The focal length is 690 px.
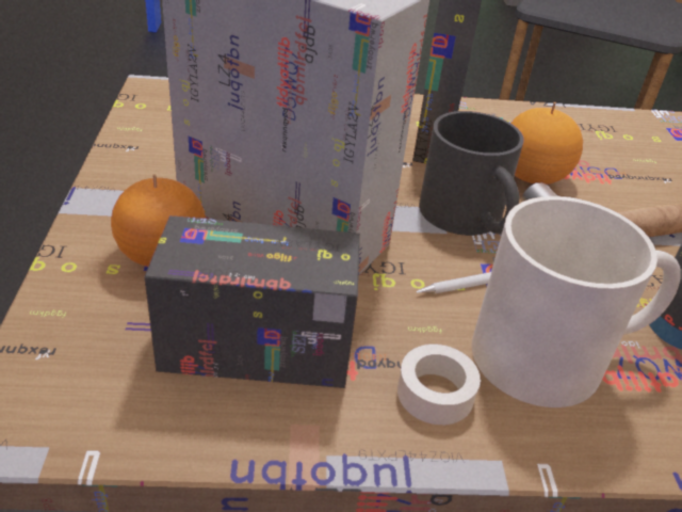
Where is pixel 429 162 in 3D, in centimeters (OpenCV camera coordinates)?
(7.2, -7.6, 55.9)

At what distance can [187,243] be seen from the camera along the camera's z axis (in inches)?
15.92

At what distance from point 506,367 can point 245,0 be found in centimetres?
28.0

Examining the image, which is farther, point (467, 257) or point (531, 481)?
point (467, 257)

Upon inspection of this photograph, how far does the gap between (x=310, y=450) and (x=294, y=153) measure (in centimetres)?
19.8

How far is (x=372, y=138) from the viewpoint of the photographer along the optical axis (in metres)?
0.438

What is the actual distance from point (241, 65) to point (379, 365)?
218 millimetres

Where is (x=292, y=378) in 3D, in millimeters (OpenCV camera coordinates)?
(-30, 75, 426)

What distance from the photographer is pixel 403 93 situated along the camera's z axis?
452mm

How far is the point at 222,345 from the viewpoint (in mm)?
410

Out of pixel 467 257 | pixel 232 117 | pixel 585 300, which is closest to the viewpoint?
pixel 585 300

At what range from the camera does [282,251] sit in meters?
0.406

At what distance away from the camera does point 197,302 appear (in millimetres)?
389

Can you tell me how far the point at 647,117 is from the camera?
774 millimetres

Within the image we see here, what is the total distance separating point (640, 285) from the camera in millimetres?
380

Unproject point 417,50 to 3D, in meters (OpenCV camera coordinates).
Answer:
(0.049, -0.132, 0.444)

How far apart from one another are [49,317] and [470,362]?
27.7cm

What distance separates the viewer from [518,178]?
25.46 inches

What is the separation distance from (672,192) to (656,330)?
0.214 meters

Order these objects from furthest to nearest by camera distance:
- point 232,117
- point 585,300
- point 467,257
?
point 467,257
point 232,117
point 585,300

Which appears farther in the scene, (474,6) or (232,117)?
(474,6)

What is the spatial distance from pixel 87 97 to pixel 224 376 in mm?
2044

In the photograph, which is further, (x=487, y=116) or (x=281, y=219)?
(x=487, y=116)
